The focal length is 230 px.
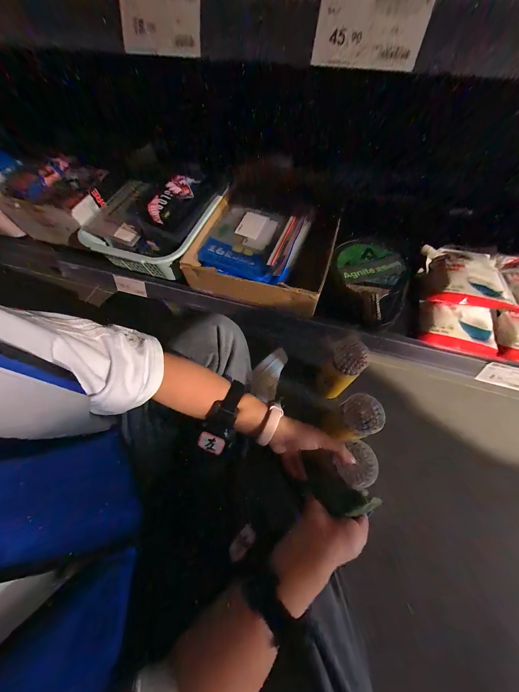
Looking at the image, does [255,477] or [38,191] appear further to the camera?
[38,191]

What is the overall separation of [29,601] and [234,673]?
0.603ft

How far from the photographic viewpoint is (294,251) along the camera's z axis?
0.491 m

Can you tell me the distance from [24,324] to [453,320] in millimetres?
614

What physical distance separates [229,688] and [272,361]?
1.307 ft

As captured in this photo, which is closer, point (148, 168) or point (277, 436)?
point (277, 436)

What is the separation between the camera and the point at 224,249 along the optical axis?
1.701ft

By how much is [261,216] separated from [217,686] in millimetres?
723

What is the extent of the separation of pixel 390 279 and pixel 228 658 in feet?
2.000

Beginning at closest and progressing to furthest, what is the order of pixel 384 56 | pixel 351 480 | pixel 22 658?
pixel 22 658 < pixel 384 56 < pixel 351 480

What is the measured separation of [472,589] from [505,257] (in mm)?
957

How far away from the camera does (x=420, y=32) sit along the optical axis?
0.187 meters

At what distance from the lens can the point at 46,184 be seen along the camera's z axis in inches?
23.11

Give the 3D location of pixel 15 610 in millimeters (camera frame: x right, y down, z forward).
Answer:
(-163, 177, 152)

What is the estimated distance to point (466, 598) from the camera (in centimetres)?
67.4

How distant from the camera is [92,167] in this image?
528mm

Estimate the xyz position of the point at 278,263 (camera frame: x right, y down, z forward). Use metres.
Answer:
(0.041, -0.179, 0.492)

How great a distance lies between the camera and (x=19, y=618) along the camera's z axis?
0.152m

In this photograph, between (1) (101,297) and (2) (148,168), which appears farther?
(1) (101,297)

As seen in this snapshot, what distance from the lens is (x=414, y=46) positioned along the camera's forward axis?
0.625ft

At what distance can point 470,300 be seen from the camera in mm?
445

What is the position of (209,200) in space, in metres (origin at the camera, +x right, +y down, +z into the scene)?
(-0.119, -0.344, 0.537)

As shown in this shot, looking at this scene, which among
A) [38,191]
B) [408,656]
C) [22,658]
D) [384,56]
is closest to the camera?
[22,658]
